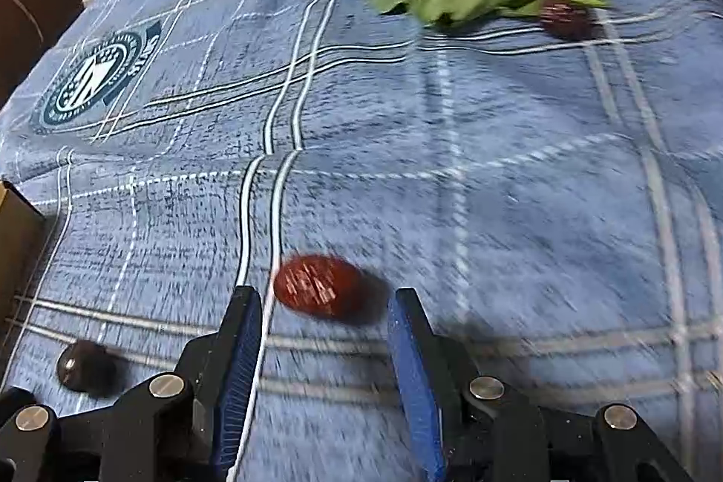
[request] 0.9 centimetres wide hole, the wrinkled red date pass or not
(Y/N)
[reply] N
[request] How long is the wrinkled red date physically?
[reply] 3.1 centimetres
